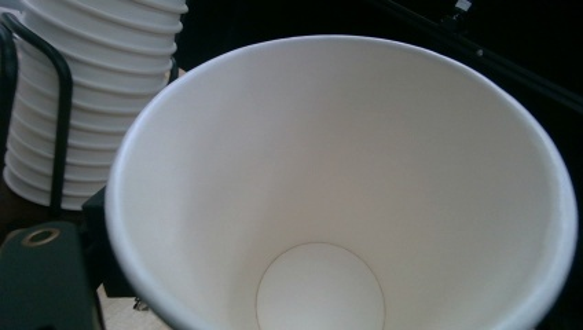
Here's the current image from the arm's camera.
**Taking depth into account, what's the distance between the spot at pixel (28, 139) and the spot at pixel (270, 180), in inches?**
6.9 inches.

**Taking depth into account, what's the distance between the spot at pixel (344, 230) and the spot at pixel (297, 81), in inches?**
2.9 inches.

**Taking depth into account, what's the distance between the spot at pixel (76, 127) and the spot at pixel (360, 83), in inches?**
7.1 inches.

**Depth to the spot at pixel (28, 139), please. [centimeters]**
18.9 centimeters.

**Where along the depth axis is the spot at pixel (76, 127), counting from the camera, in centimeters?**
18.6 centimeters.

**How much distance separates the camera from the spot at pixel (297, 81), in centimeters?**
10.1 centimeters.

